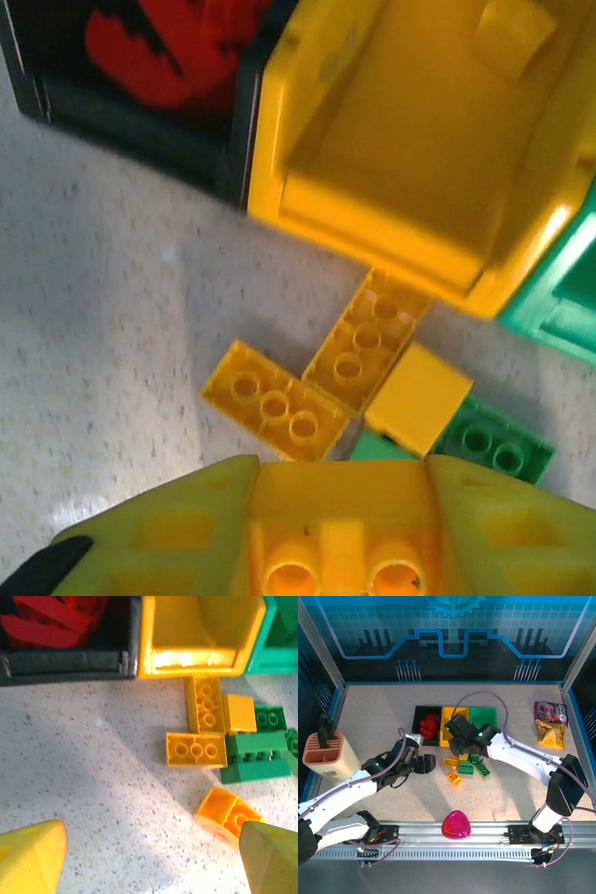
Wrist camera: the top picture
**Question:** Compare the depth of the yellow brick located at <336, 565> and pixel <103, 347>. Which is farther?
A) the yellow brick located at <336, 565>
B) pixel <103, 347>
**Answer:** B

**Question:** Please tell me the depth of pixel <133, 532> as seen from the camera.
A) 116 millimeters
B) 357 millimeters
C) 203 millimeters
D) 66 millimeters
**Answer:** D

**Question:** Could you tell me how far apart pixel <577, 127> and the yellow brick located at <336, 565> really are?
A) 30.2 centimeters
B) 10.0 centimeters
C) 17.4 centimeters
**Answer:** C

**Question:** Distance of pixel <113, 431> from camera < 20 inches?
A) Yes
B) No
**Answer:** A

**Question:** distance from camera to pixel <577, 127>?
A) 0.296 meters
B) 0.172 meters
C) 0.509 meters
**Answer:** B

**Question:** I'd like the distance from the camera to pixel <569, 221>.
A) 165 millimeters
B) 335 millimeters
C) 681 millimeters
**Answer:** A

